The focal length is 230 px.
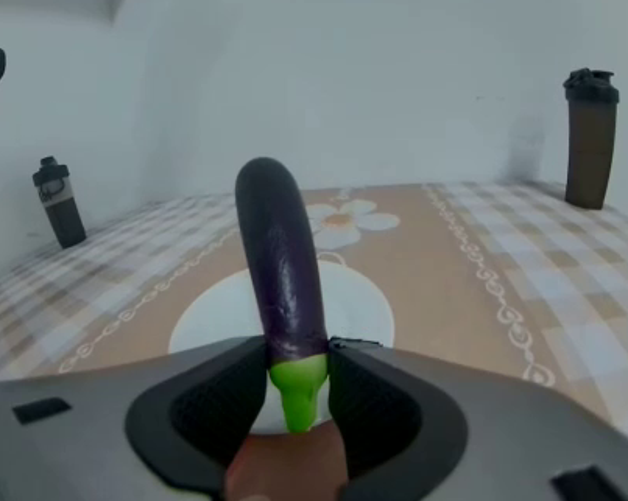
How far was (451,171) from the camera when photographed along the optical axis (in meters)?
0.460

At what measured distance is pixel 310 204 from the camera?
1.441 ft

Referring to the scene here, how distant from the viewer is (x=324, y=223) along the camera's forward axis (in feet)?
1.151

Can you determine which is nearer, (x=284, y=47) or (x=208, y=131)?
(x=284, y=47)

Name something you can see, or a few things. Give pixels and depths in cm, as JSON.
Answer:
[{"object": "eggplant", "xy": [279, 246], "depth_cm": 10.6}, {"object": "plate", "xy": [206, 313], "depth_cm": 18.3}]

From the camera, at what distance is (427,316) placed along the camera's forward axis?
16.9 centimetres

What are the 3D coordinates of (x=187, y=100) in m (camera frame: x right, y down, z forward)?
(-0.345, -0.409, 0.515)

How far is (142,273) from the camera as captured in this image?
27.0cm

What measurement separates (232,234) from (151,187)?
56.2cm

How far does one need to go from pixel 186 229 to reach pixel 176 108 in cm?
41.4

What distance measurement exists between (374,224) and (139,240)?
419 millimetres

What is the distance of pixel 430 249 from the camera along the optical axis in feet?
0.813

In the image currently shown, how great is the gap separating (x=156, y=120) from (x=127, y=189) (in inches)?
10.51

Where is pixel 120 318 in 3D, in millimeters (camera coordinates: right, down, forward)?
(-192, 73, 193)

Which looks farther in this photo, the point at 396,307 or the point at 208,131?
the point at 208,131

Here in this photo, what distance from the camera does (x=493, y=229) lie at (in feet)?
0.866

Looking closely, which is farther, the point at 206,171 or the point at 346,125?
the point at 206,171

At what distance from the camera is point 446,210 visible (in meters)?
0.335
